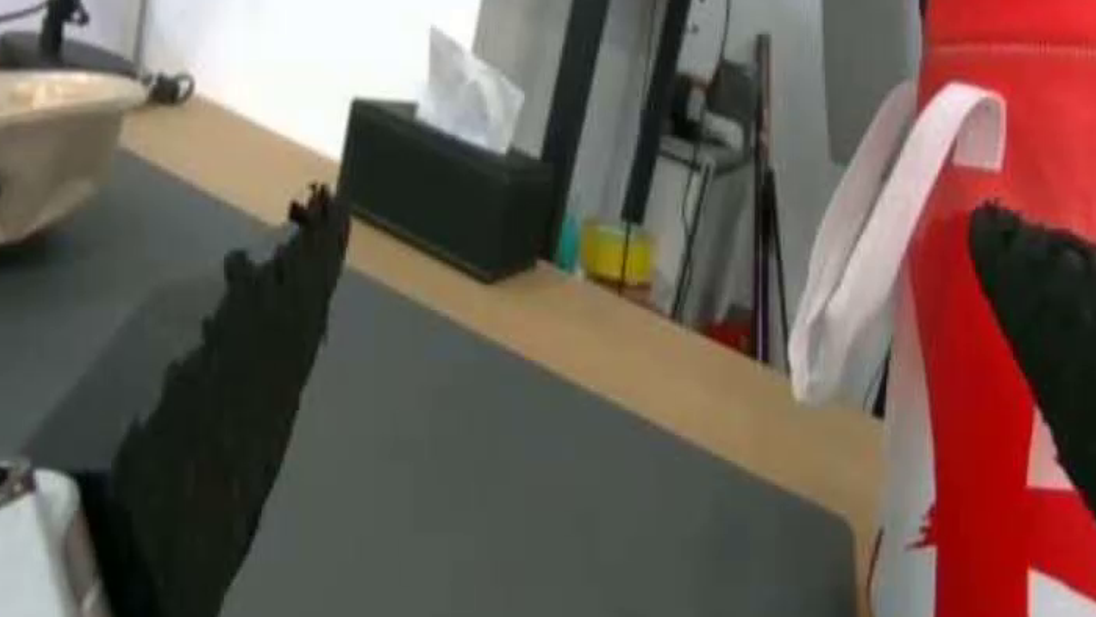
[INFO] farther of the black tissue box at (x=456, y=201) and the beige translucent bowl at (x=38, y=133): The black tissue box.
[INFO] approx. length of the black tissue box at (x=456, y=201): 235 mm.
